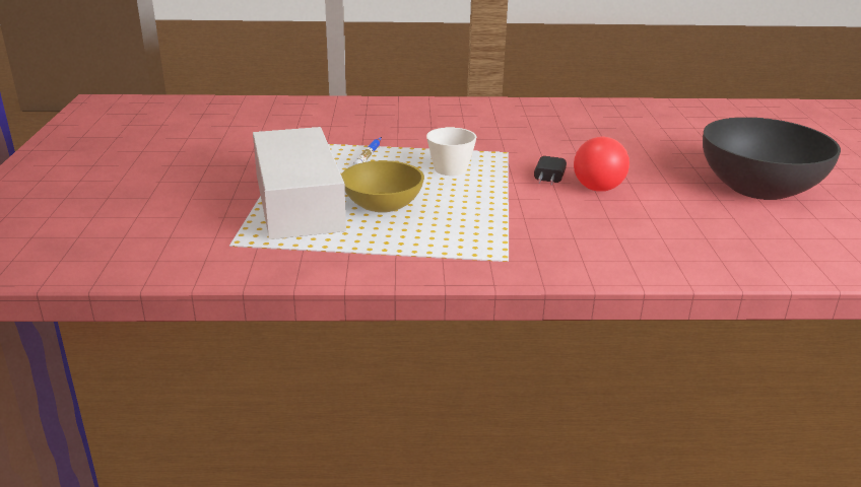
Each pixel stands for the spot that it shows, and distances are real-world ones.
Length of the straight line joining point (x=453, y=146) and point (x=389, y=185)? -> 8.1 cm
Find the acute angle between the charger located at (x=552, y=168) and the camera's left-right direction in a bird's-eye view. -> 74 deg
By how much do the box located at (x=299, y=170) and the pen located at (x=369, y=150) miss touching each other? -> 3.2 cm
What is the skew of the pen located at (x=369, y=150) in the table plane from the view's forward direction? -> 14 deg
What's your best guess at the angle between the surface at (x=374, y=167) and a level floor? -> 71 deg
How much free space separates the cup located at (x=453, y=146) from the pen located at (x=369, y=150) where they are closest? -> 7.3 cm
